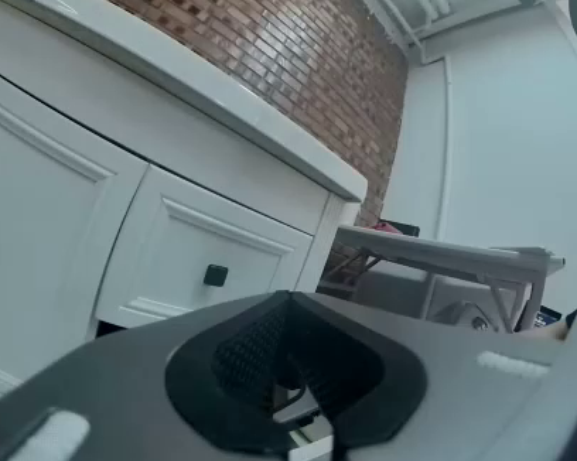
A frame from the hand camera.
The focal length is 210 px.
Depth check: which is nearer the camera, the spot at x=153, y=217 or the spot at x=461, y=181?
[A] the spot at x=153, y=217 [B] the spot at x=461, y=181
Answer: A
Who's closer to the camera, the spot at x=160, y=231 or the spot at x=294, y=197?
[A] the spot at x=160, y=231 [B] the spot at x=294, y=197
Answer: A
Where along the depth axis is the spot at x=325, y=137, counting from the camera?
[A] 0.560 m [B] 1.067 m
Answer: B
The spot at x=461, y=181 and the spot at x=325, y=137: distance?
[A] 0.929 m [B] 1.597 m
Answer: A
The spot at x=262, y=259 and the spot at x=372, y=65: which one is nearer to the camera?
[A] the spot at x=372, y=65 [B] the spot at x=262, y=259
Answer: B
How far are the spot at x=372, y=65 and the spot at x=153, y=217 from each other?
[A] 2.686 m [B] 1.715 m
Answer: B
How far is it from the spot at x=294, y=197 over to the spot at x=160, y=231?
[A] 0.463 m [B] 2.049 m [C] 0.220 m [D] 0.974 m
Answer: C
